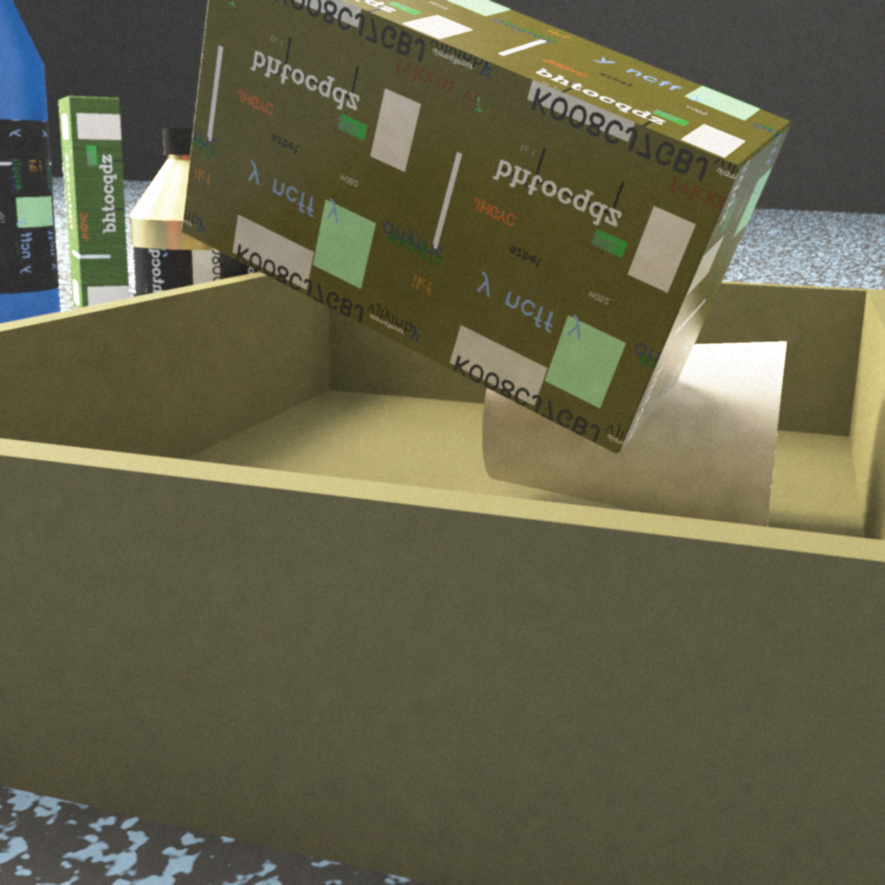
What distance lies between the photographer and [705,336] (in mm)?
550

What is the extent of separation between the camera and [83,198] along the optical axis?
2.859 ft

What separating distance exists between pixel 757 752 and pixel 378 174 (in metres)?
0.207

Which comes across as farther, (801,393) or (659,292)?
(801,393)

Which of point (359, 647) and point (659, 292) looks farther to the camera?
point (659, 292)

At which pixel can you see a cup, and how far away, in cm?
[673, 451], 36.7 cm

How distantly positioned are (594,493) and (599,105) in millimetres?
151

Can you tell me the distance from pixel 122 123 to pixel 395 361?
4419mm

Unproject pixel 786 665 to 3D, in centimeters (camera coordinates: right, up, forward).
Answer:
(5.5, -3.6, 17.5)

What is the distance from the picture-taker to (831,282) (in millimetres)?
1259

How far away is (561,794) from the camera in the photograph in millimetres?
194

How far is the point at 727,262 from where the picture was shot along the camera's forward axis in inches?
13.29

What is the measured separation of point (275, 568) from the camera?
201mm

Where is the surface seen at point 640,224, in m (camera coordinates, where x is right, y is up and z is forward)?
(0.053, 0.058, 0.292)

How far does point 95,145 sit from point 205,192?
56.6 centimetres

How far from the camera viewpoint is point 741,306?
541mm

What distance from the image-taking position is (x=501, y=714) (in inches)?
7.63

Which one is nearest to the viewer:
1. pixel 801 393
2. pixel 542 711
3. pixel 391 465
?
pixel 542 711
